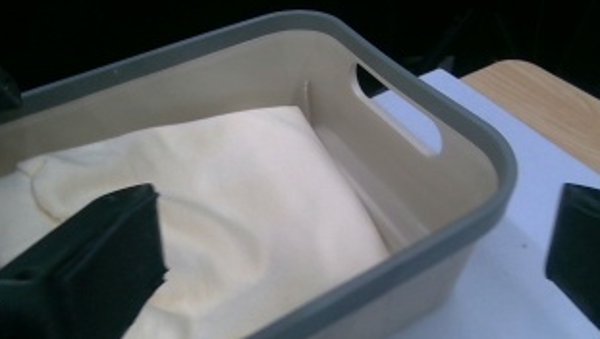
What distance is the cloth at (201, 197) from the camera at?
23.5 centimetres

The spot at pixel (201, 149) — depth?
25.8 centimetres

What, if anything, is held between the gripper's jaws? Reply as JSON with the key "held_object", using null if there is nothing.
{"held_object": null}

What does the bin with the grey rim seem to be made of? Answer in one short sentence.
It seems to be made of plastic.

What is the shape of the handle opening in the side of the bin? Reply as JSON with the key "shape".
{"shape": "elongated oval"}

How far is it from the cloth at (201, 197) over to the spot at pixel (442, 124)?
13.3 centimetres

